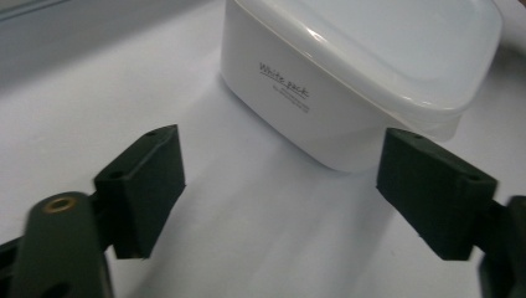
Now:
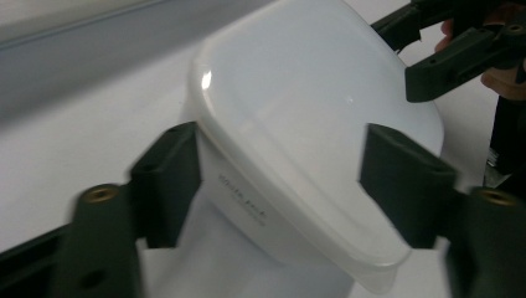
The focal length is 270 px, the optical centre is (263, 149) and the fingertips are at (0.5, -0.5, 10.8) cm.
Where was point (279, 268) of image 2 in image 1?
[336, 179]
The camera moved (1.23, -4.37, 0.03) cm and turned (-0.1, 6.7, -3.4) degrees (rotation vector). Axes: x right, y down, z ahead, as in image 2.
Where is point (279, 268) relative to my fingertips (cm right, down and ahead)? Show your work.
Match in image 1: (336, 179)
Lens distortion: small
Corrected for the turn = (336, 179) rotated by (0.1, -6.7, 3.4) degrees = (301, 181)
Parallax in y = 181 - 268 = -87 px
Pixels from centre = 181 - 149 = 32 px
Depth = (focal length × move down - pixels from centre × move ahead) / parallax = (270 × (-4.37) - 32 × 0.03) / (-87) = (-1179.9 - 0.96) / (-87) = -1180.86 / (-87) = 13.6 cm
Right of the camera = (x - centre x) × depth / focal length = (279 - 263) × 13.6 / 270 = 0.8 cm
Down from the camera = (y - centre y) × depth / focal length = (268 - 149) × 13.6 / 270 = 6.0 cm
Offset = (right, down, depth) - fingertips = (0.8, 6.0, 13.6) - (0.5, -0.5, 10.8) = (0.3, 6.5, 2.8) cm
Between the fingers? no
